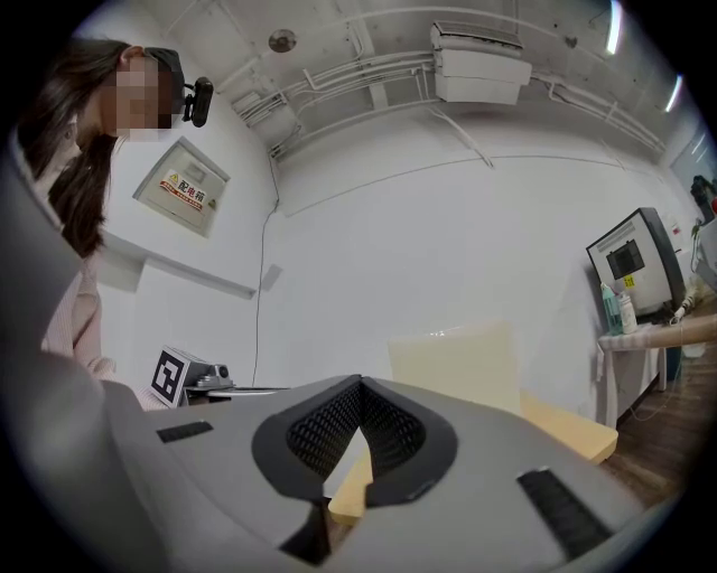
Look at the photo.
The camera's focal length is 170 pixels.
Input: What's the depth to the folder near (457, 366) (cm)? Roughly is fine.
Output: About 26 centimeters
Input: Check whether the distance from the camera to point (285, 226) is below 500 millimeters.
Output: Nope
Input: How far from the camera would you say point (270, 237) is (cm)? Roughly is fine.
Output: About 106 centimeters
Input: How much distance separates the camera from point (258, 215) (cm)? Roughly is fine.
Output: About 104 centimeters
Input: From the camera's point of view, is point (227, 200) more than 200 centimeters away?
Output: Nope
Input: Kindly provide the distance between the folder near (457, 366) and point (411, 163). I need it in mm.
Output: About 1271 millimeters
